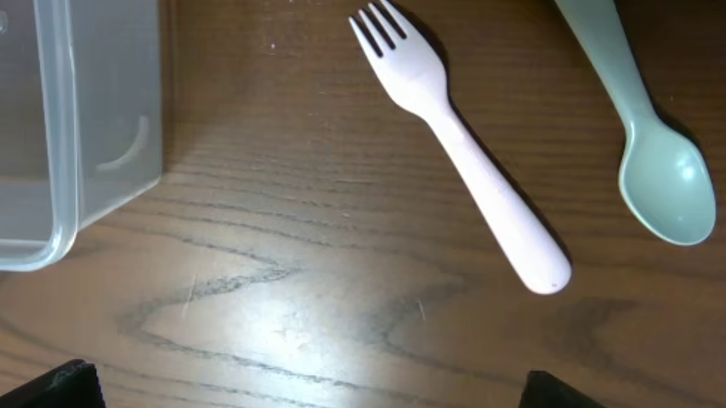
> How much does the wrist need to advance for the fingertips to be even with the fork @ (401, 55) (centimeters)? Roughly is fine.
15 centimeters
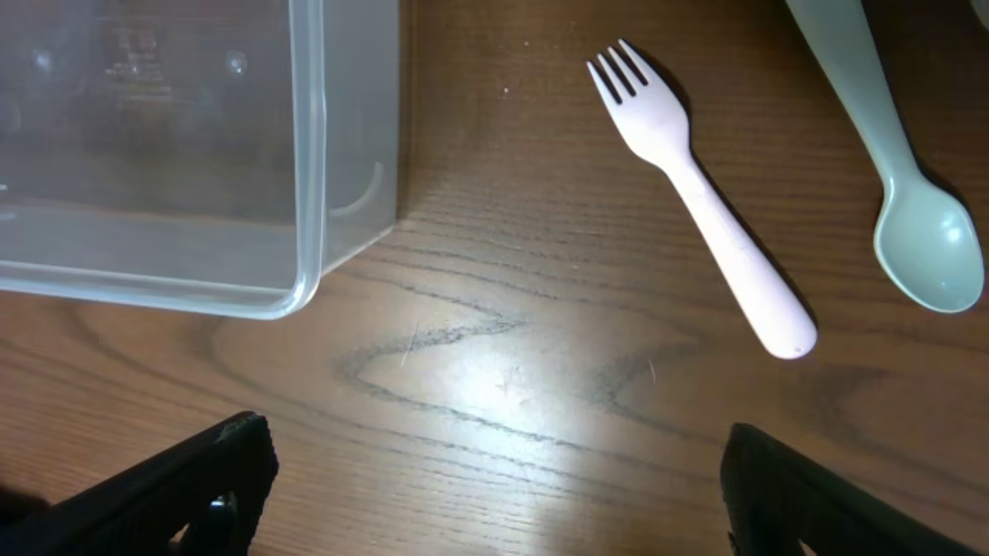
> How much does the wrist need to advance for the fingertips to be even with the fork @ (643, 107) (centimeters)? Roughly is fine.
15 centimeters
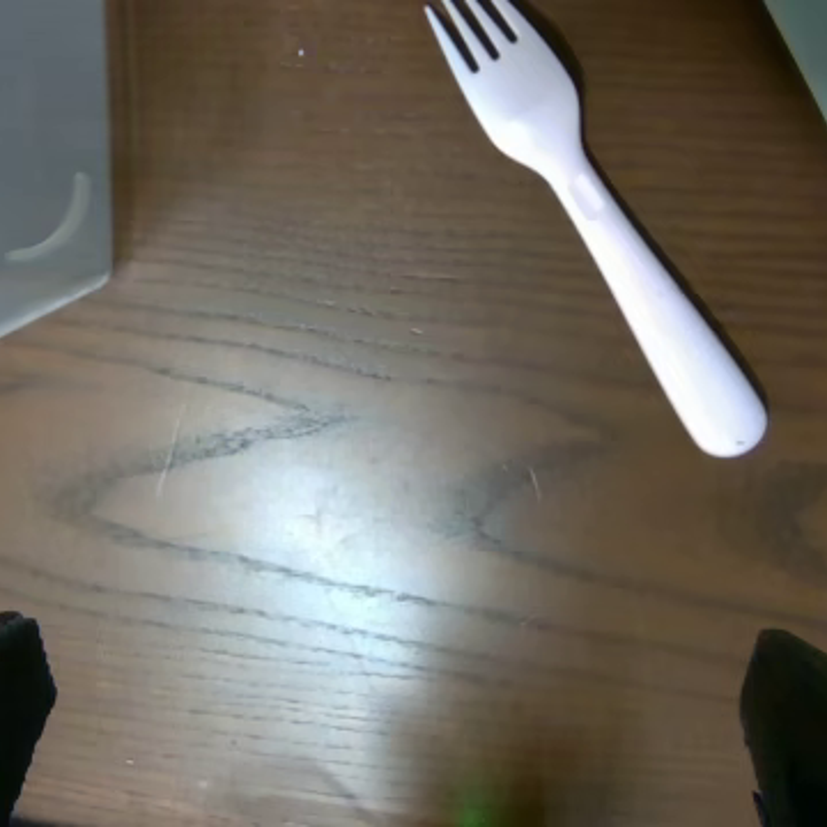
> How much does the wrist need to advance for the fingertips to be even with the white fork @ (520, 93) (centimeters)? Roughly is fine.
14 centimeters
